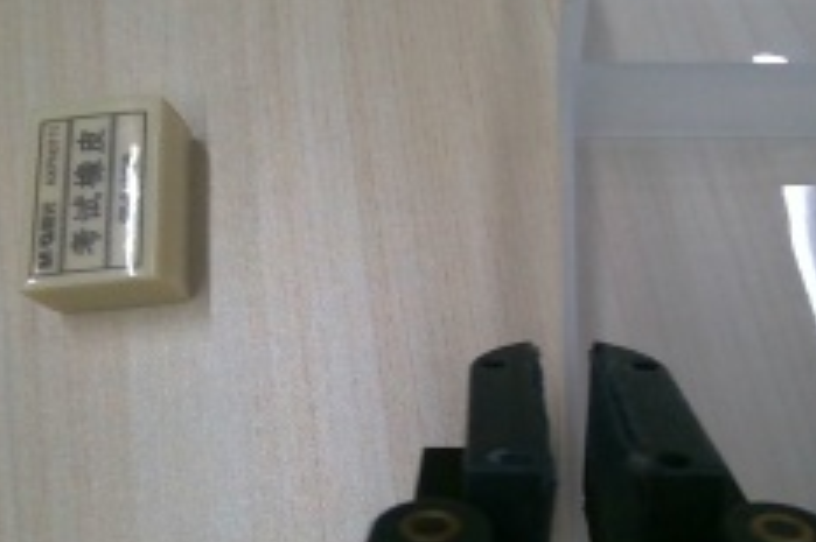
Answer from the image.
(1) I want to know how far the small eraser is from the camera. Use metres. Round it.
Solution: 0.12
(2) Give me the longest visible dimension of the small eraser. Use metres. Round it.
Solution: 0.03
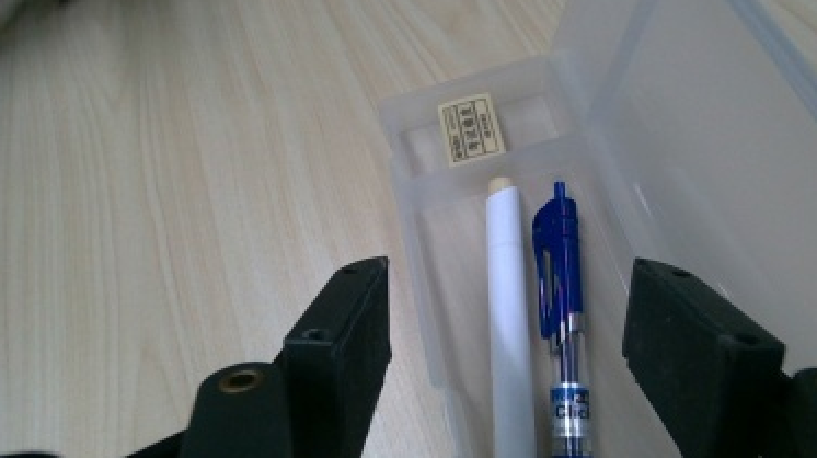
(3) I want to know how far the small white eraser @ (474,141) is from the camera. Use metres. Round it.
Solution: 0.18
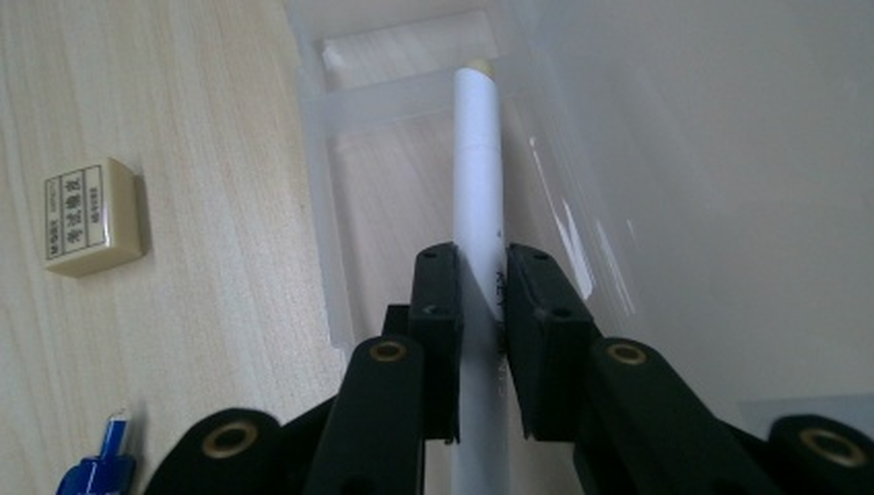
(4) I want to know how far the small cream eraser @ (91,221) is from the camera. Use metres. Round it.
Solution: 0.13
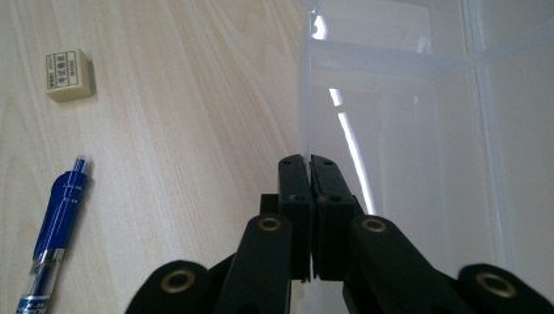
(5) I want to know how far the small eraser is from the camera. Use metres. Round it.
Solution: 0.18
